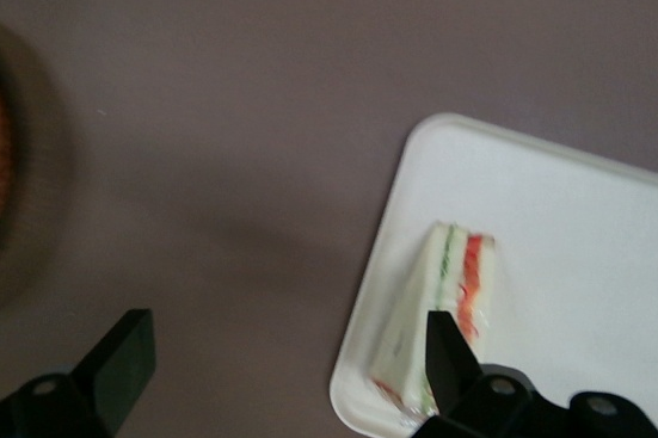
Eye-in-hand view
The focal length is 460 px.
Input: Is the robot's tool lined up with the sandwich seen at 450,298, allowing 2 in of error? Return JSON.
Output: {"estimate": false}
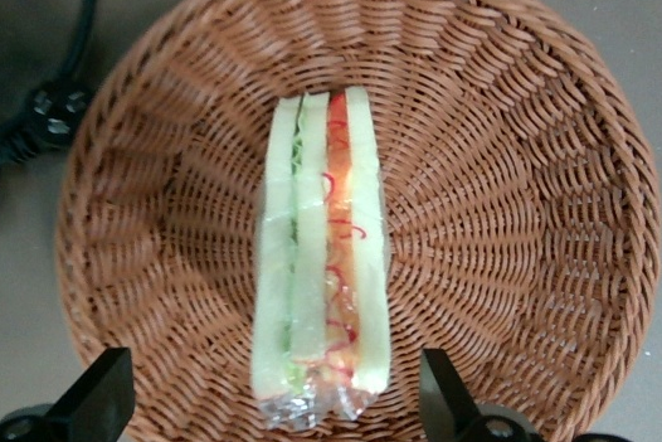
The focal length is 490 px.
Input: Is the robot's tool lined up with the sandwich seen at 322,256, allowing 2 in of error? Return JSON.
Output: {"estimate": true}
